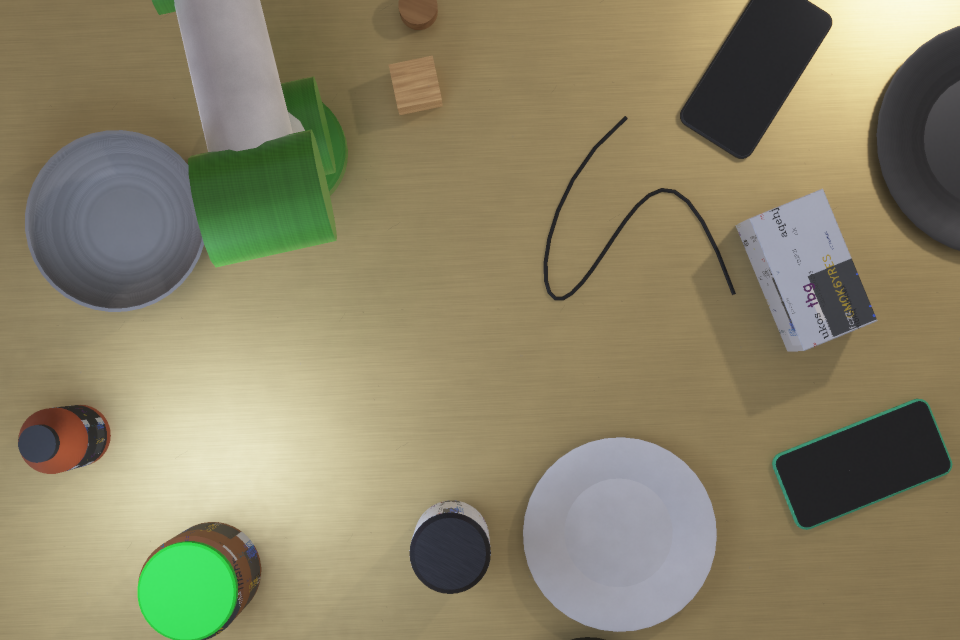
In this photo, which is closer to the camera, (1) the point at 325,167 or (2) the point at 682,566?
(1) the point at 325,167

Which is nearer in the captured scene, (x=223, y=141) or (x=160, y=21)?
(x=223, y=141)

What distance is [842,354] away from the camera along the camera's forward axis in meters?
1.46

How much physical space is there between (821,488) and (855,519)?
4.3 cm

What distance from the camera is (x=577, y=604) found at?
1443 mm

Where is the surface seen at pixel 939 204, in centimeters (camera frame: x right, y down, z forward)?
(40.6, -10.2, 145.7)

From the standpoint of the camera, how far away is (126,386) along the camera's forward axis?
145.9cm

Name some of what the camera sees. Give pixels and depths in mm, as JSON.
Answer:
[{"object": "bottle", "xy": [63, 438], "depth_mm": 1334}, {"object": "phone", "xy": [862, 464], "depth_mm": 1453}]

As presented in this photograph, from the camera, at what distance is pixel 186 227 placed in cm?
145.0

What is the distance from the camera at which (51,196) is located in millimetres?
1439

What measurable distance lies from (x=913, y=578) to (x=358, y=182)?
1.980 feet

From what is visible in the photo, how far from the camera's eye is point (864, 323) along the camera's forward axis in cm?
139.0

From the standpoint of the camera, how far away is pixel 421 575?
1335 mm

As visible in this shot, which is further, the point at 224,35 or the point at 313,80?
the point at 313,80

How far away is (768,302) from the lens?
1.46 meters

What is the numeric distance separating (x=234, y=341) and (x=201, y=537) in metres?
0.20

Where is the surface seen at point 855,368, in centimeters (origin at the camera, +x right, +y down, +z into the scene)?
(33.3, 4.3, 146.3)

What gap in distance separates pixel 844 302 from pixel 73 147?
0.67 metres
